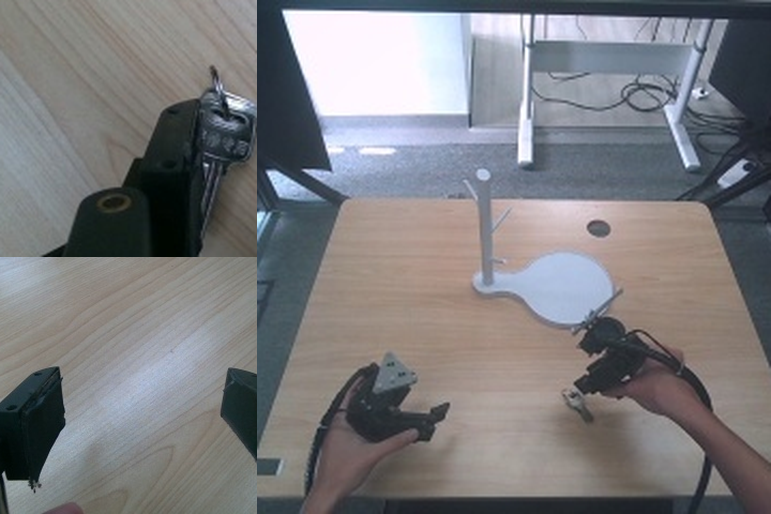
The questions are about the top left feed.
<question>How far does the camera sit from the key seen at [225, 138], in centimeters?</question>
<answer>Approximately 14.6 cm.</answer>
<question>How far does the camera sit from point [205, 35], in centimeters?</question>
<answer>Approximately 15.8 cm.</answer>
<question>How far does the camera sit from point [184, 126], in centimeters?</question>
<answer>Approximately 9.1 cm.</answer>
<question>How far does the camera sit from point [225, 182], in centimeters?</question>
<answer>Approximately 15.7 cm.</answer>
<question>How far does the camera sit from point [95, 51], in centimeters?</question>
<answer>Approximately 17.3 cm.</answer>
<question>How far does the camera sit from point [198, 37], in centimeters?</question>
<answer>Approximately 15.9 cm.</answer>
